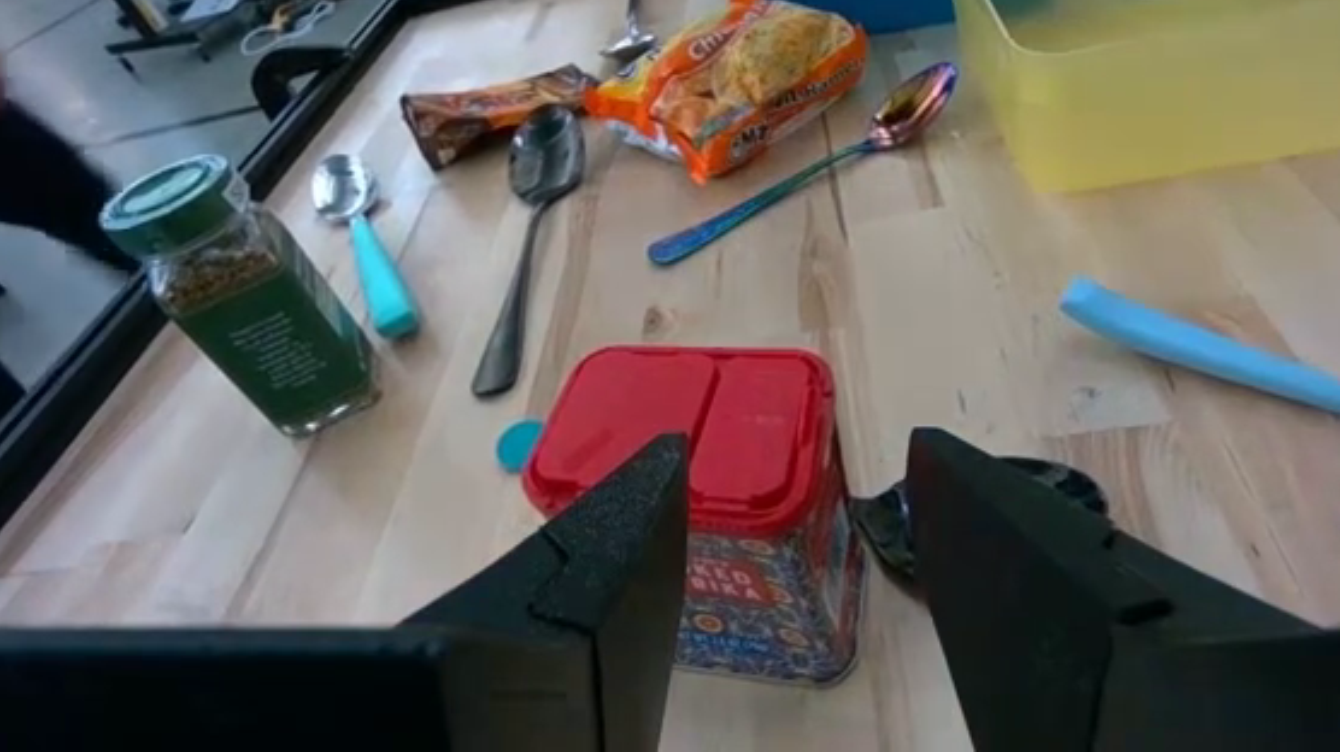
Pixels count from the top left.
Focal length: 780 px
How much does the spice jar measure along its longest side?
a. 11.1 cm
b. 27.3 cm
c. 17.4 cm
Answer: a.
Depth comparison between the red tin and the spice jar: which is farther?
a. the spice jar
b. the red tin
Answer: a.
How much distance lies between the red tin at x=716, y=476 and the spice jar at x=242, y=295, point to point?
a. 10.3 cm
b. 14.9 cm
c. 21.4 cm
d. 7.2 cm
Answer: c.
